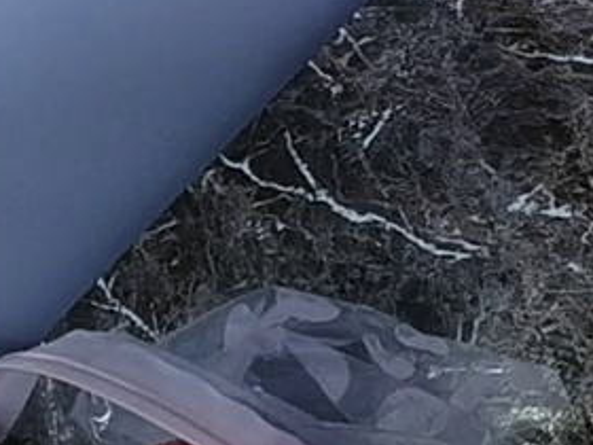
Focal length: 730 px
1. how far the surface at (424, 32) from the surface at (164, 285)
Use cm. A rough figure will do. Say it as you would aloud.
Thirty-one centimetres.
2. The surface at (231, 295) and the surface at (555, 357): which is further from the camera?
The surface at (231, 295).
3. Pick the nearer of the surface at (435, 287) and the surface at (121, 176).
The surface at (435, 287).
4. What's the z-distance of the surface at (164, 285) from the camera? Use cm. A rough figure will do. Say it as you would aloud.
Sixty centimetres.
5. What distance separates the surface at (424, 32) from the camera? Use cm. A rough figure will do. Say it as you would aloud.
Fifty-nine centimetres.
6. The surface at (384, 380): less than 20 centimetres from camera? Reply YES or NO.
NO.
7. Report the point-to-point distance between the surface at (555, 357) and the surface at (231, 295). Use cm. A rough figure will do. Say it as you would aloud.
Twenty-six centimetres.
